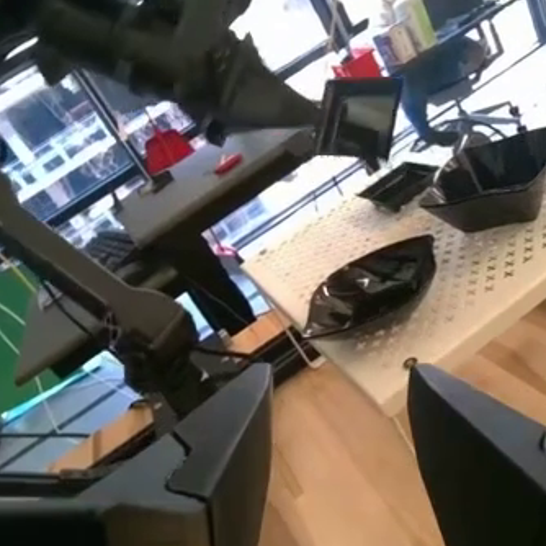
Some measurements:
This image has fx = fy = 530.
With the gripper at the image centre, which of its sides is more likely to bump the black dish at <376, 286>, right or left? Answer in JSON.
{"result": "right"}
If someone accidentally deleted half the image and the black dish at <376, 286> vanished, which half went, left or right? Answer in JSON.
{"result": "right"}
